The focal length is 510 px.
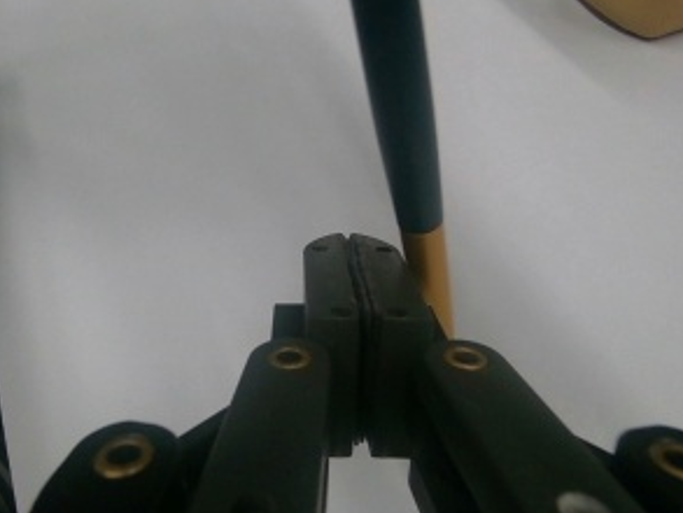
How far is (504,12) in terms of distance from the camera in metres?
0.262

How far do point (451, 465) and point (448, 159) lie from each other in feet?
0.535

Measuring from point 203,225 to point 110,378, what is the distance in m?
0.065

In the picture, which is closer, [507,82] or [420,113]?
[420,113]

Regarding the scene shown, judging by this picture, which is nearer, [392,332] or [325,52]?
[392,332]

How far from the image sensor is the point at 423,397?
0.239 ft

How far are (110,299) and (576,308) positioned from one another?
16.2 cm

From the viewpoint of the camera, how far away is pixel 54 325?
17.1 centimetres

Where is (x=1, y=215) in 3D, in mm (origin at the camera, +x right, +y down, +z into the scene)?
(-138, -17, 195)

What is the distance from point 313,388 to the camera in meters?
0.067

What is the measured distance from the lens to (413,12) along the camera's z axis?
0.202 ft

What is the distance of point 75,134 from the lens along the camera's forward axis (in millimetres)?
217

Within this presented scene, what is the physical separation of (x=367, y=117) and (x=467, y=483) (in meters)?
0.185

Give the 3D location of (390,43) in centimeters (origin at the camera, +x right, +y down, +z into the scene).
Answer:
(0.6, -2.6, 6.3)

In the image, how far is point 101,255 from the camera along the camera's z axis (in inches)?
7.29

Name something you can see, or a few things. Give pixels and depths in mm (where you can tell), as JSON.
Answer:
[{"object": "gold band", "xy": [430, 269]}, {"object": "dark teal pen", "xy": [399, 108], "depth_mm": 70}]

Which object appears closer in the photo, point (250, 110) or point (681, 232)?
point (681, 232)

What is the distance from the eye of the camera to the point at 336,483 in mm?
146
